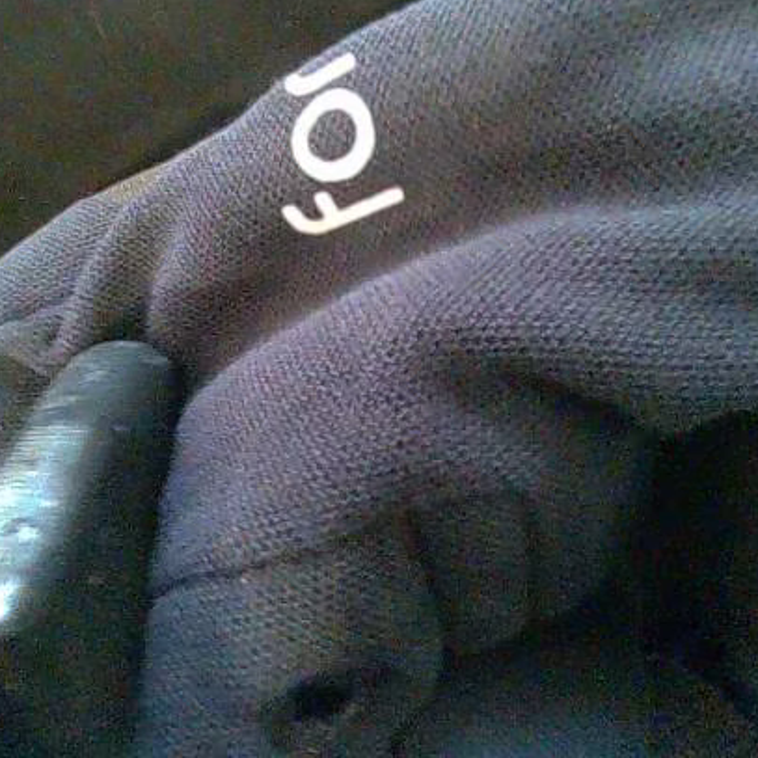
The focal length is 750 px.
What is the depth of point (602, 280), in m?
0.064
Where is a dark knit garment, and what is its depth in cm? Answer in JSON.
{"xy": [589, 207], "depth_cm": 7.1}
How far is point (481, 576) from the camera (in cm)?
6.9
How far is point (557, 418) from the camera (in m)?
0.067
